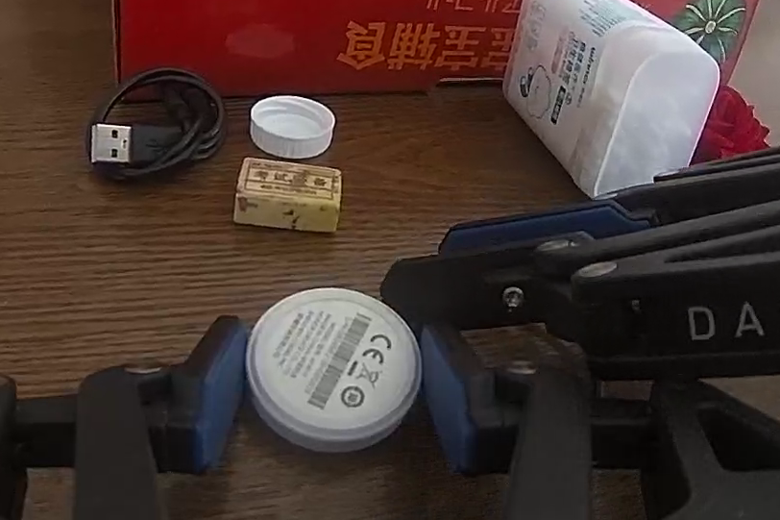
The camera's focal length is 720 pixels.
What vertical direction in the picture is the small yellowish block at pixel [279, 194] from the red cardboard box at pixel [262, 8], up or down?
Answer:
down
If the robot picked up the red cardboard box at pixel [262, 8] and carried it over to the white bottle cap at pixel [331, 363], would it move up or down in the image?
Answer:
down
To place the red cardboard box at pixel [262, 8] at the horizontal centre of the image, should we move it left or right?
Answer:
right
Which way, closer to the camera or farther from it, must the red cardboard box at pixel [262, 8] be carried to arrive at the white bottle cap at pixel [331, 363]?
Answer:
closer
